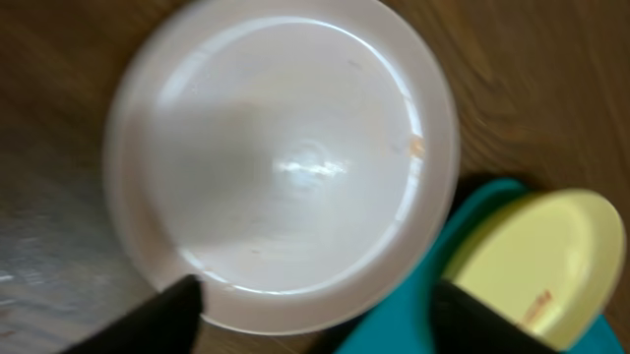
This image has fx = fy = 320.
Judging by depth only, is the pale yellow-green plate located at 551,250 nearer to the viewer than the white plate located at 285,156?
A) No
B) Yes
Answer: A) No
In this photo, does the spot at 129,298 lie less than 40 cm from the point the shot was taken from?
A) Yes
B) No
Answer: A) Yes
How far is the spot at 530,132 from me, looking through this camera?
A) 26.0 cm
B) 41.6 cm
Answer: A) 26.0 cm
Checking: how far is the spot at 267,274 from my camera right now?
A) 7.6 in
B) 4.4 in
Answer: A) 7.6 in
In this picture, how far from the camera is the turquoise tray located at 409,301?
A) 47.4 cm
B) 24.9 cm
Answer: B) 24.9 cm
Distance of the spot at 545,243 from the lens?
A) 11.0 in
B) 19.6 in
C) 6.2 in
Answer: A) 11.0 in
